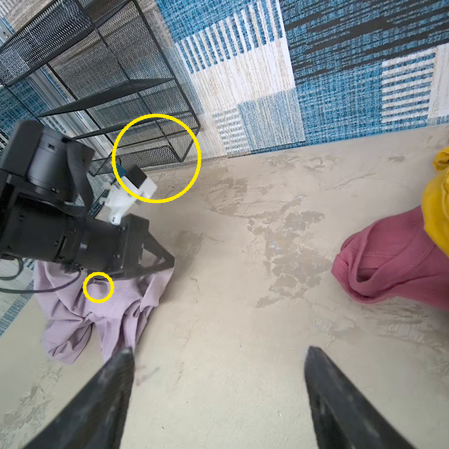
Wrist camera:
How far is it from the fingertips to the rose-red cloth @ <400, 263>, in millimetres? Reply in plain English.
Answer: approx 274 millimeters
